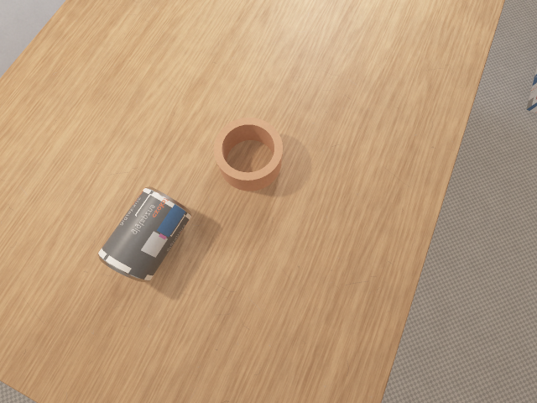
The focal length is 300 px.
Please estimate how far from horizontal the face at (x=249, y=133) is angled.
90 degrees
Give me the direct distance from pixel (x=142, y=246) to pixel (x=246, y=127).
22 centimeters
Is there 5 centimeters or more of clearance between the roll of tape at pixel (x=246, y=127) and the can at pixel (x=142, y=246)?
yes
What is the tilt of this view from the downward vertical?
16 degrees
